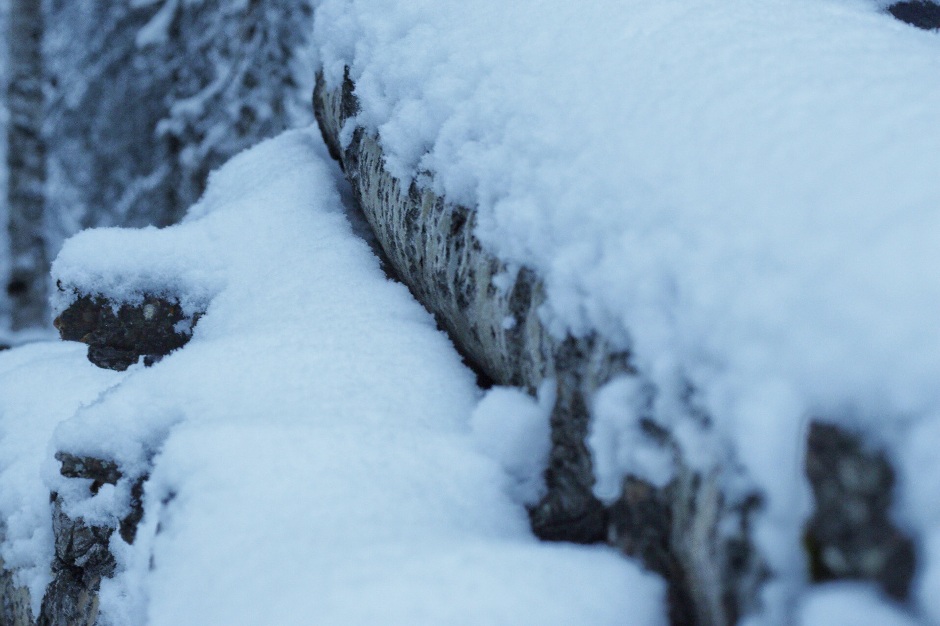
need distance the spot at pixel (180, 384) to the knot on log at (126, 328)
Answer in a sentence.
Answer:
The distance separating the spot at pixel (180, 384) and the knot on log at (126, 328) is roughly 0.154 metres.
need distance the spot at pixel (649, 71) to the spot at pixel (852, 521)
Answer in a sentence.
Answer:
The distance separating the spot at pixel (649, 71) and the spot at pixel (852, 521) is roughly 0.191 metres.
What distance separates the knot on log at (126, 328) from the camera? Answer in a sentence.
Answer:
The knot on log at (126, 328) appears at a camera distance of 0.494 metres.
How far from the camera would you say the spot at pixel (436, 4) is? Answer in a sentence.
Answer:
Measured from the camera, the spot at pixel (436, 4) is 0.428 metres away.
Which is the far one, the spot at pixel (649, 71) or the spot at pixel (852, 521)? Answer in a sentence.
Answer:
Of the spot at pixel (649, 71) and the spot at pixel (852, 521), the camera is farther from the spot at pixel (649, 71).
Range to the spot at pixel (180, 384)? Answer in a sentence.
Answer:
Measured from the camera, the spot at pixel (180, 384) is 0.367 metres away.
